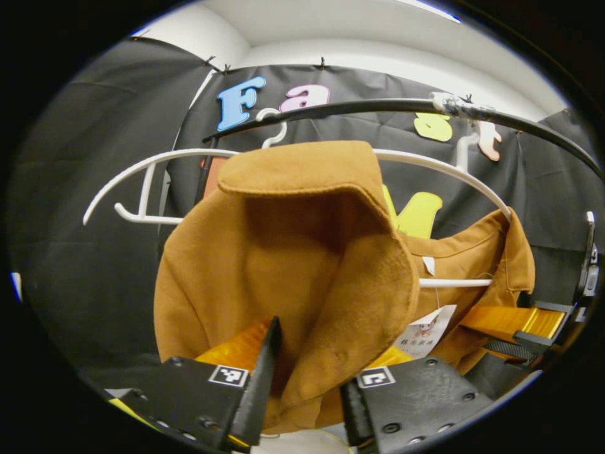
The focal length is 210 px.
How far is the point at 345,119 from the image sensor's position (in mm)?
673

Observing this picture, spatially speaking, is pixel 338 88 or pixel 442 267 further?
pixel 338 88

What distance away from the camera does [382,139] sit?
65.1 cm

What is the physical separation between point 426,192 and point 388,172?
16.5 centimetres

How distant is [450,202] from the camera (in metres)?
0.607

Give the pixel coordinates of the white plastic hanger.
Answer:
(145, 193)

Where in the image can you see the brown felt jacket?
[285,252]

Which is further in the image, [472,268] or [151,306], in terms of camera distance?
[151,306]

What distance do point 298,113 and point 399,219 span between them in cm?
56.7

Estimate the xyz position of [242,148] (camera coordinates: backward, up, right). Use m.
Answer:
(-0.729, 0.358, -0.243)

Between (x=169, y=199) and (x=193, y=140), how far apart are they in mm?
315

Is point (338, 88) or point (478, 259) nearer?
point (478, 259)

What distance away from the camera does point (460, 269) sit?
133mm

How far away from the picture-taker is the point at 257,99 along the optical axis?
28.31 inches

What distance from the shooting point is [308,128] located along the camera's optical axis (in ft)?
2.270

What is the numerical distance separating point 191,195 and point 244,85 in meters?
0.646

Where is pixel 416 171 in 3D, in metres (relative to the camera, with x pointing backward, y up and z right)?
(-0.637, 0.235, 0.418)

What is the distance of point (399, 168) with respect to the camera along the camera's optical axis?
2.132 ft

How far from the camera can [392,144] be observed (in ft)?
2.113
